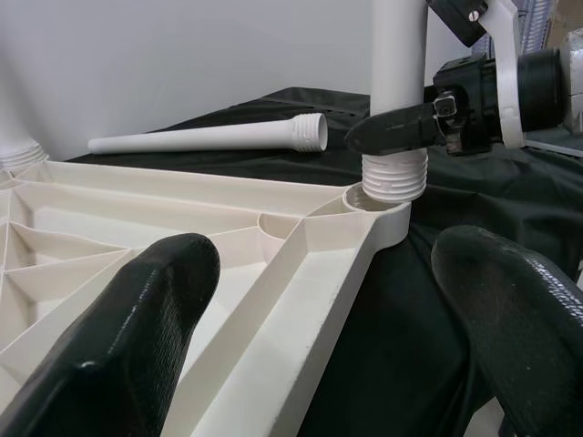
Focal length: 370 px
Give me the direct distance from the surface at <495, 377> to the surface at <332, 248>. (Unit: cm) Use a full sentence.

A string stretched from the surface at <495, 377> to the surface at <332, 248> would measure 17.5 cm.

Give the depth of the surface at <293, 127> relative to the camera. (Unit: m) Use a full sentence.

The surface at <293, 127> is at a depth of 0.420 m.

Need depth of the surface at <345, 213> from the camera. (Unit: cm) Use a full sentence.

Seen from the camera, the surface at <345, 213> lies at a depth of 24.9 cm.

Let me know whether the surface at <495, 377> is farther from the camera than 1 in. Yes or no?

yes

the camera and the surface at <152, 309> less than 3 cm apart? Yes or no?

no

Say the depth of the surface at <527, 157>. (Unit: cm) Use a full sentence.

Looking through the camera, the surface at <527, 157> is about 40.1 cm away.

